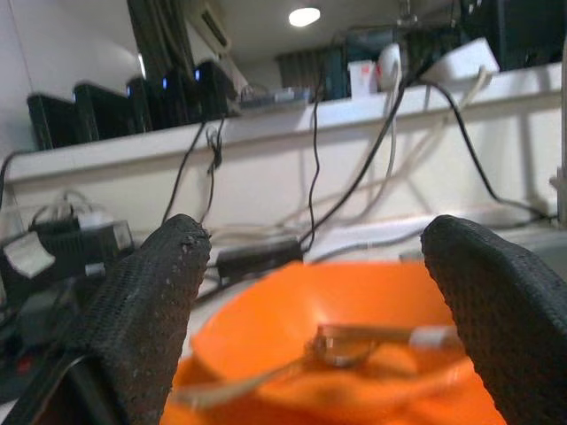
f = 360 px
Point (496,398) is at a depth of 73 millimetres.
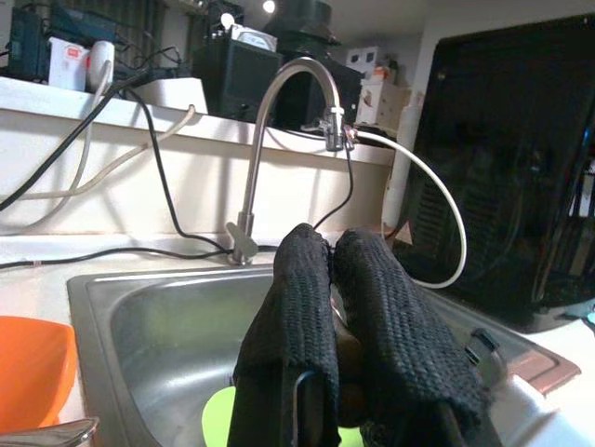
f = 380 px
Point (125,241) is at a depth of 594 millimetres.
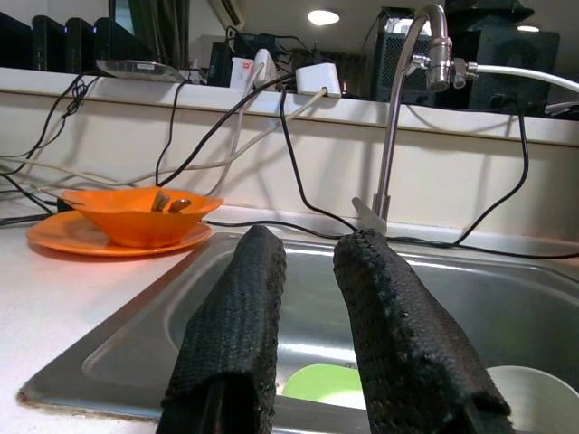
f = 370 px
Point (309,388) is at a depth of 463 millimetres.
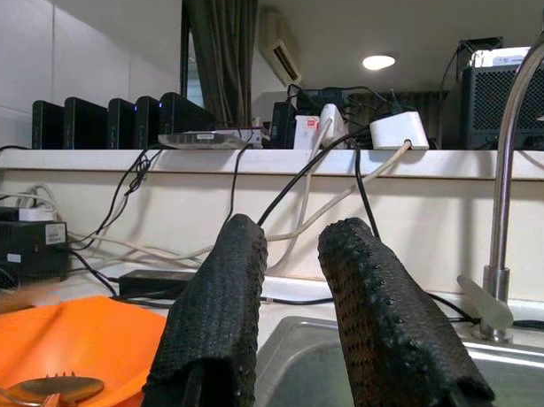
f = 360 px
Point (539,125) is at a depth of 538 millimetres.
